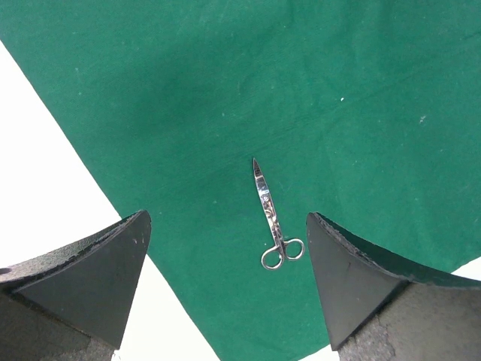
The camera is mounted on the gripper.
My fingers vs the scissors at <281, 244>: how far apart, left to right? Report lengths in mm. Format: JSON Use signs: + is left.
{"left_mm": -52}

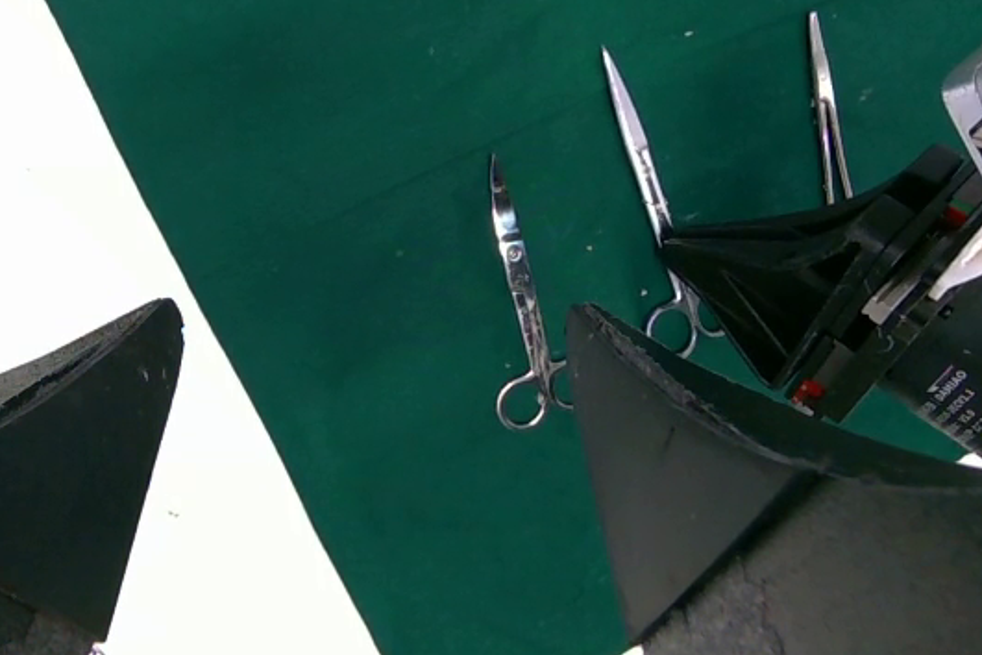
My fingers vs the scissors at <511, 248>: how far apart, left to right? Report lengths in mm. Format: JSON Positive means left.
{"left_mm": -53}

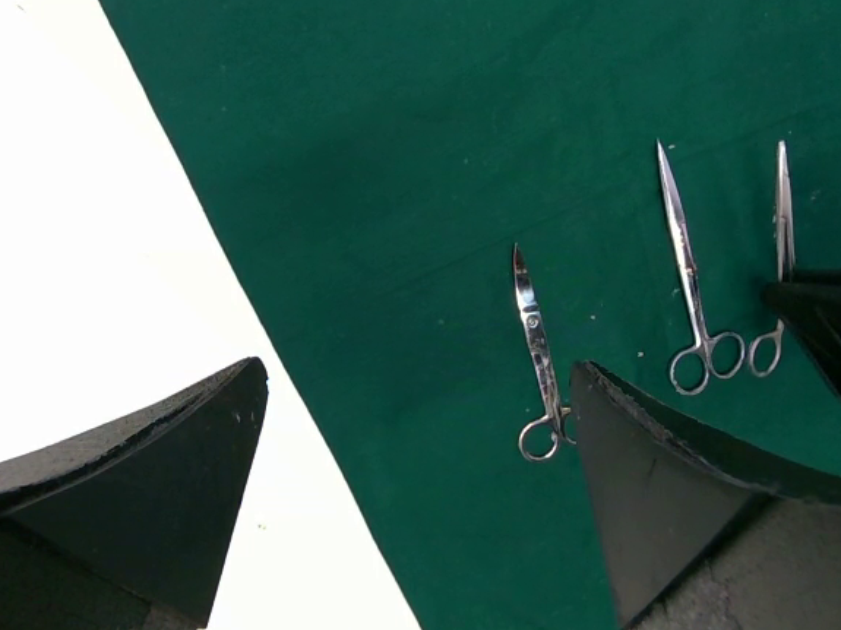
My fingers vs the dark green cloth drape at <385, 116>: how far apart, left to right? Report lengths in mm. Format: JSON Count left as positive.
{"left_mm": 24}

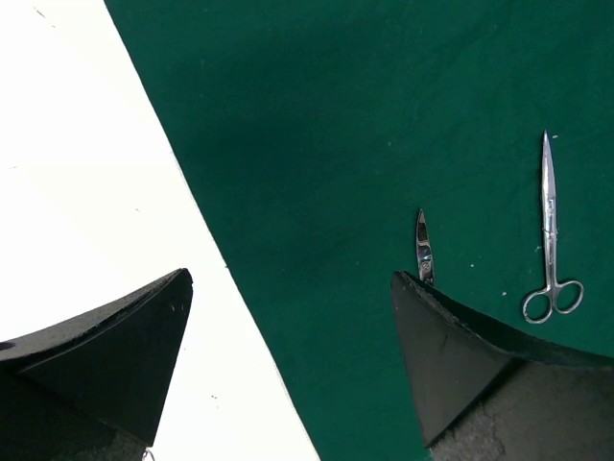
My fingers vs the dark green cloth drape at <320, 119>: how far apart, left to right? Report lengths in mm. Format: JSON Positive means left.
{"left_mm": -13}

